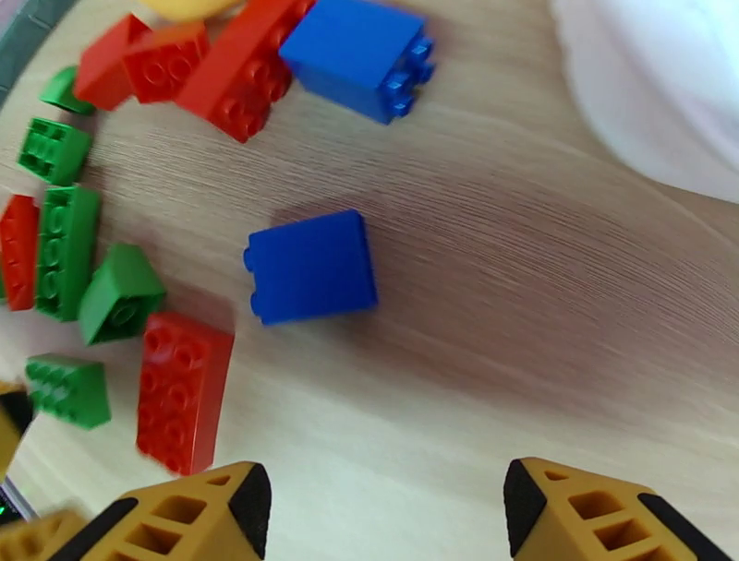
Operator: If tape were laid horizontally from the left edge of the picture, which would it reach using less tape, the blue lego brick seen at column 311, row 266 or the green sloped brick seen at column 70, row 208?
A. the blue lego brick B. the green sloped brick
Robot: B
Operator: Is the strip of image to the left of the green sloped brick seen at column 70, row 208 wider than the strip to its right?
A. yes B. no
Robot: B
